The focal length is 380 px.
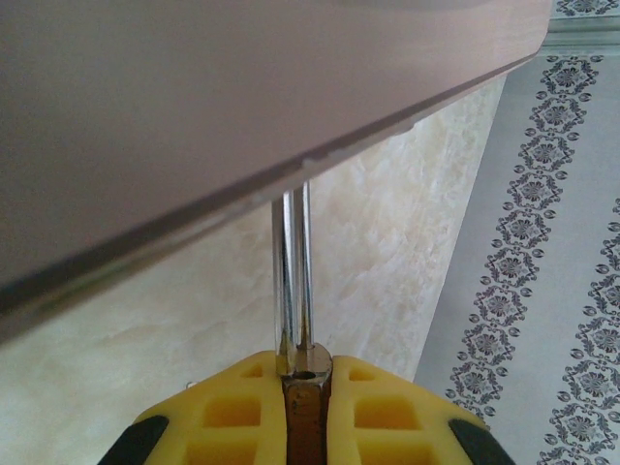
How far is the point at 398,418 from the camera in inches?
2.81

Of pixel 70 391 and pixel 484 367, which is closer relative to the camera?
pixel 70 391

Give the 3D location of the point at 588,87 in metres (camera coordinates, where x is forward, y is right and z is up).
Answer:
(0.555, 0.419, 0.218)

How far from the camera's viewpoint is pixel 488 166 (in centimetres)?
60.3

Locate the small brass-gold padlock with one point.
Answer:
(307,426)

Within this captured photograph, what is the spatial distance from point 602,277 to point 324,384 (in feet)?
1.932

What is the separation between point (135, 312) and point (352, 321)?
0.190 m

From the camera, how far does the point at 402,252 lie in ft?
1.136

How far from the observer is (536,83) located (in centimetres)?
59.0

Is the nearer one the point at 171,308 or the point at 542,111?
the point at 171,308

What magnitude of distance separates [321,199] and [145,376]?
12.0 centimetres

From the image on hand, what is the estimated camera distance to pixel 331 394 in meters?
0.072

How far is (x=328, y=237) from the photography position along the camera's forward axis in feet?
0.739

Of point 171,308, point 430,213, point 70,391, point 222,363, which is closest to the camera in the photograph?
point 70,391

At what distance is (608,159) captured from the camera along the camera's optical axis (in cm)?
52.7

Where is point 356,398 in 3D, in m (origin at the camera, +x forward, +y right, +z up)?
(0.070, 0.010, -0.030)

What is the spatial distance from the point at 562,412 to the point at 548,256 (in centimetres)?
21.0

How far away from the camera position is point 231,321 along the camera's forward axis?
0.170 m
